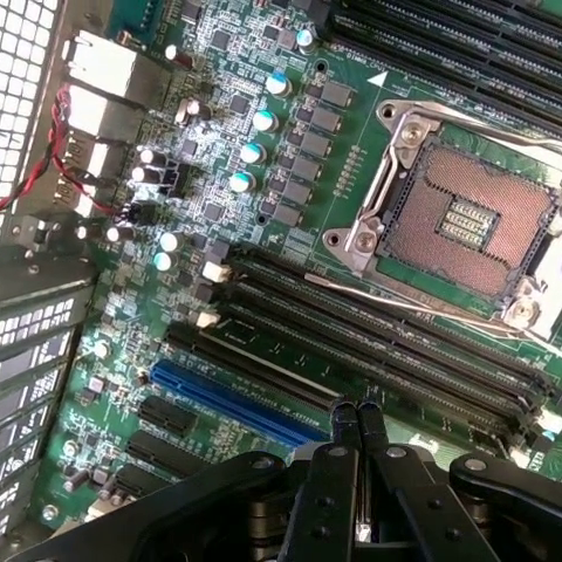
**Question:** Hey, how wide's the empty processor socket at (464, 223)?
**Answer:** About 5.8 centimeters

